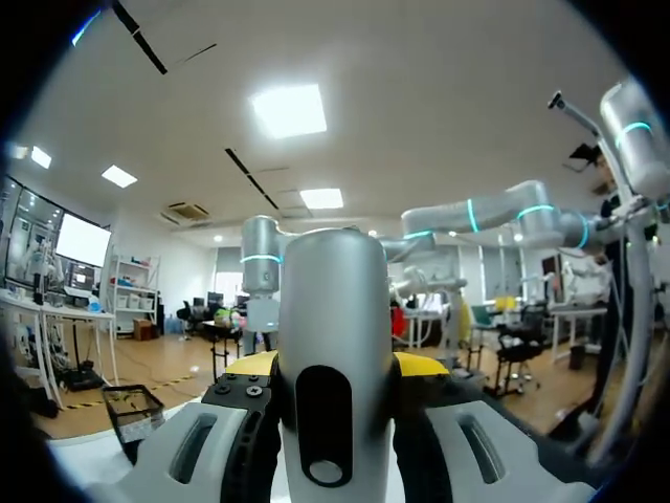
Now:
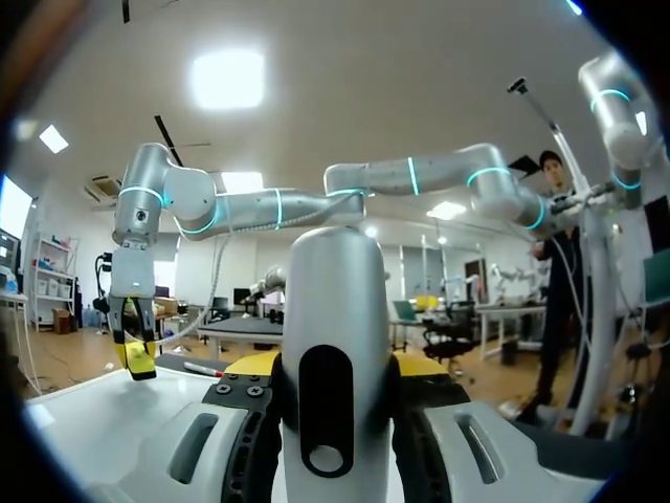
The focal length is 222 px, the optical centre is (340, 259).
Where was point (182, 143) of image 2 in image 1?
[258, 169]
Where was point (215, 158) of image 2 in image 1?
[292, 180]
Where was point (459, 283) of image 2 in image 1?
[536, 282]
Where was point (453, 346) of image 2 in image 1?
[525, 350]
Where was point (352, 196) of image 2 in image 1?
[425, 237]
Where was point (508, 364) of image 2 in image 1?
[574, 368]
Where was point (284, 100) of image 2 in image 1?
[348, 122]
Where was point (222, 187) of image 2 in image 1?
[302, 203]
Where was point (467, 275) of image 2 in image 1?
[544, 272]
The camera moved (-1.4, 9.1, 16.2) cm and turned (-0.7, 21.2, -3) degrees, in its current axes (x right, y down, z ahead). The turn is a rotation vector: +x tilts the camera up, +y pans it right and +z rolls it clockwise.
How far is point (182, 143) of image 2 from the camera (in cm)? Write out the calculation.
Match in image 1: (258, 169)
Lens distortion: too large to triangulate
Depth by eye ≈ 184.7 cm
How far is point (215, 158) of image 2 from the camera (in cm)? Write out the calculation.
Match in image 1: (292, 180)
Lens distortion: too large to triangulate
Depth by eye ≈ 229.6 cm
